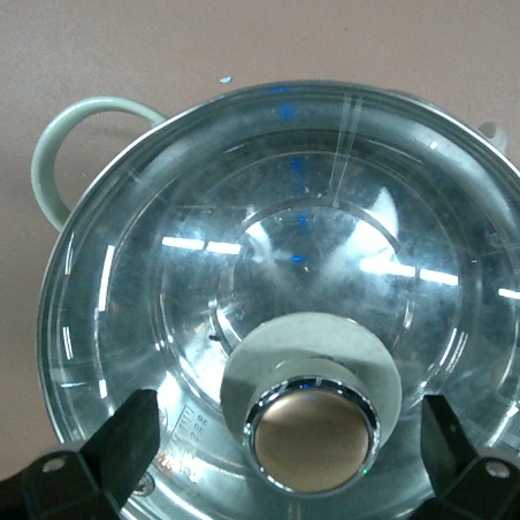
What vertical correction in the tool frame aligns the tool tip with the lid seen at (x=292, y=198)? Move 83mm up.
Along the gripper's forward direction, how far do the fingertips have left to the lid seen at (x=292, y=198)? 109mm from the fingertips.
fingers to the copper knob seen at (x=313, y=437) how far Roughly 24mm.
